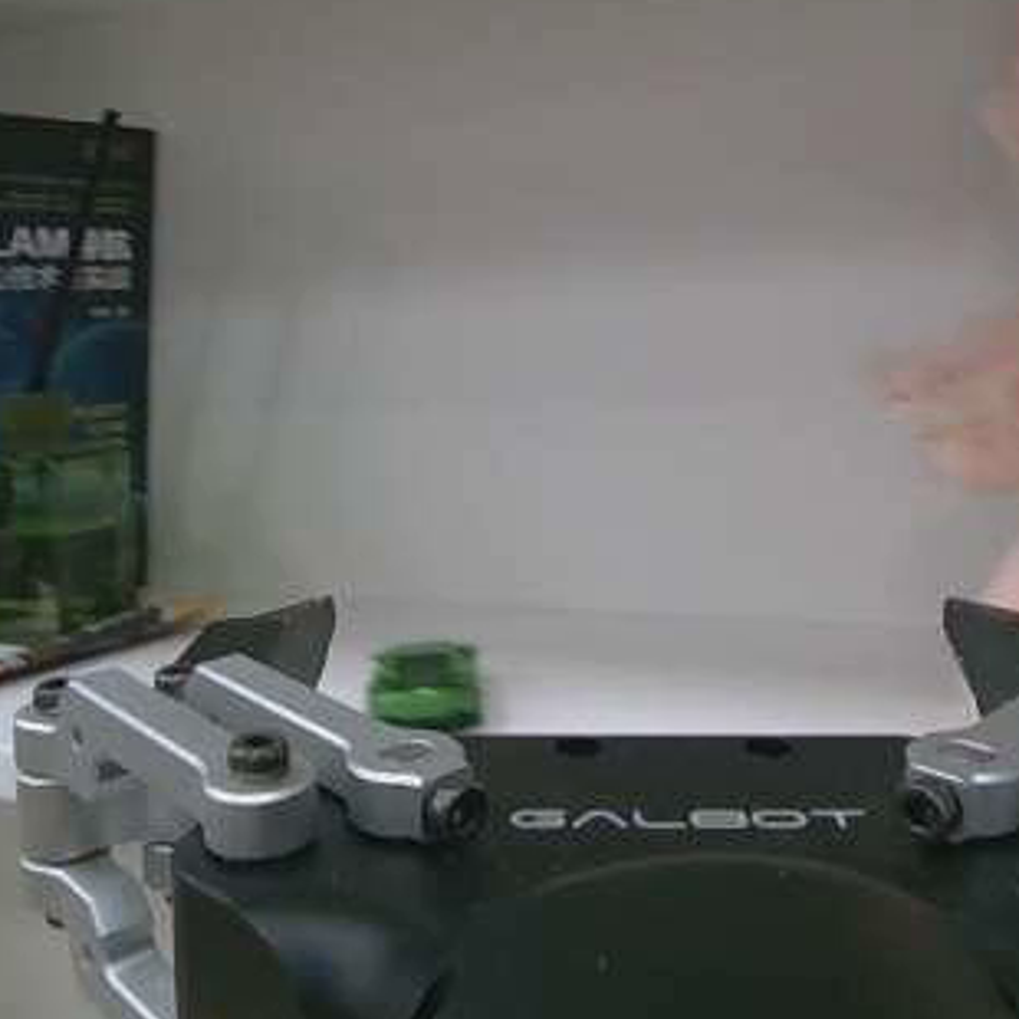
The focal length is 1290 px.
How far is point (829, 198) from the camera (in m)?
0.545
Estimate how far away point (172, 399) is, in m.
0.717
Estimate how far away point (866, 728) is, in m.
0.414
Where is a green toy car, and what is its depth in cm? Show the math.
Position in the image: (422, 688)
Endpoints: (369, 685), (478, 685)
Apparent size = 478 - 369 = 109 px
True size ~ 3.7 cm
Depth = focal length * true size / apparent size = 1290 * 3.7 / 109 = 43.8 cm
